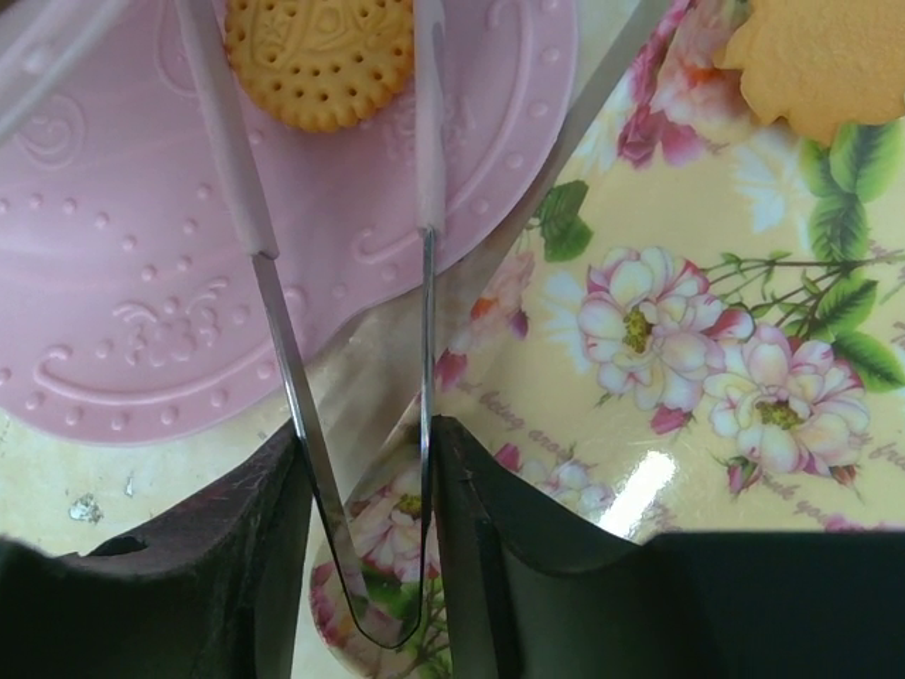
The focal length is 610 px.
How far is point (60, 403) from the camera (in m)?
0.149
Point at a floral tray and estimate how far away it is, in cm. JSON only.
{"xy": [714, 367], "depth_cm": 14.7}
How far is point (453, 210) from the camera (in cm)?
14.0
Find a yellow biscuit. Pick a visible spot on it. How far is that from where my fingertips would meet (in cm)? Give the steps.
Where the fingertips would meet: pixel (375, 428), depth ≈ 14.9 cm
Yellow biscuit: pixel (318, 50), depth ≈ 14.3 cm
Forward = object depth - fingertip depth = 14.3 - 14.9 = -0.6 cm
Right of the fingertips ≈ -1.3 cm
Down from the fingertips ≈ -8.9 cm
Total distance = √(forward² + right² + down²) = √((-0.6)² + (-1.3)² + (-8.9)²) = 9.0 cm
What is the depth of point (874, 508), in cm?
14.3
